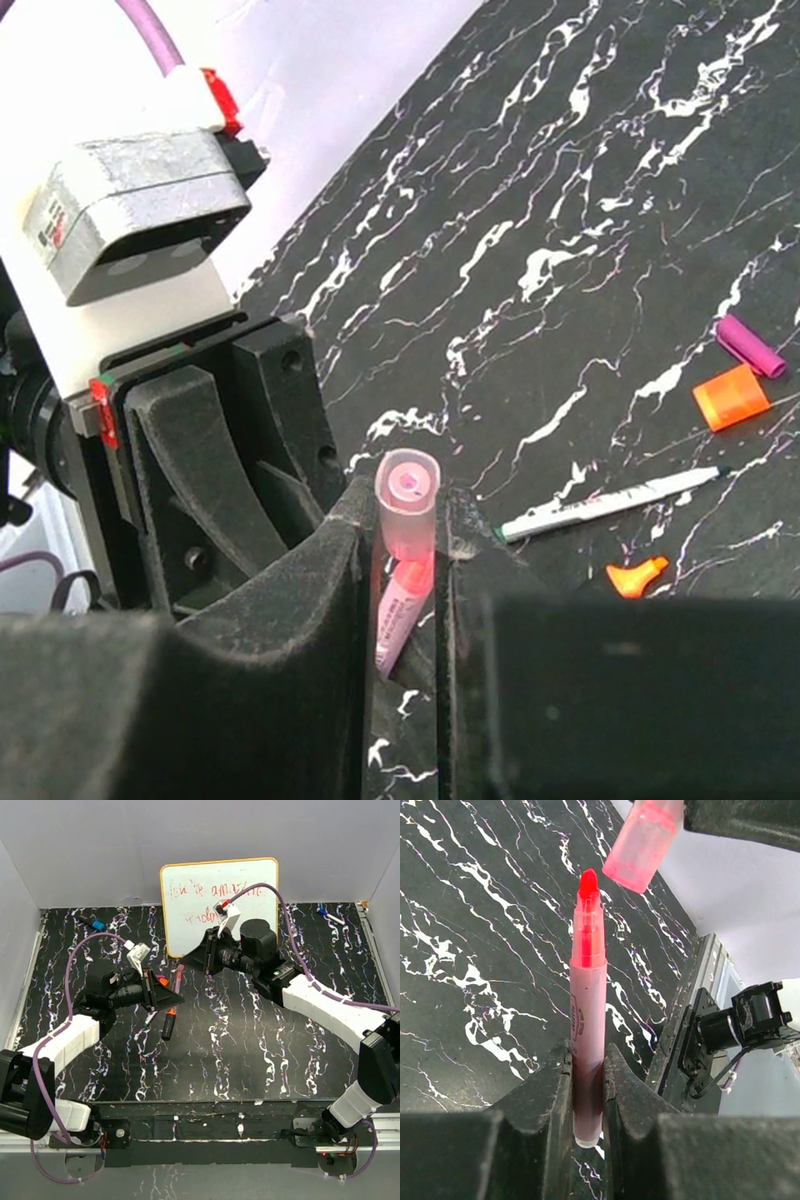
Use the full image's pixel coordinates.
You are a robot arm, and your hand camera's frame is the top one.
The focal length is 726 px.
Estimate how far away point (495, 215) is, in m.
0.52
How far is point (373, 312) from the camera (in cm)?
55.4
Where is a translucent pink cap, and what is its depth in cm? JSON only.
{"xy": [405, 497], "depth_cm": 13.8}
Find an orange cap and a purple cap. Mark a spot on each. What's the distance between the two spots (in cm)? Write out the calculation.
Orange cap: pixel (733, 398), depth ≈ 36.6 cm
Purple cap: pixel (752, 348), depth ≈ 37.3 cm
Gap in the image plane ≈ 2.9 cm
Depth gap = 37.3 - 36.6 = 0.7 cm
Distance = √(gap in the image plane² + depth gap²) = √(2.9² + 0.7²) = 3.0 cm
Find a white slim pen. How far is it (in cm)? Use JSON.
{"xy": [615, 502], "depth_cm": 38.6}
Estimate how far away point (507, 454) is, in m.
0.44
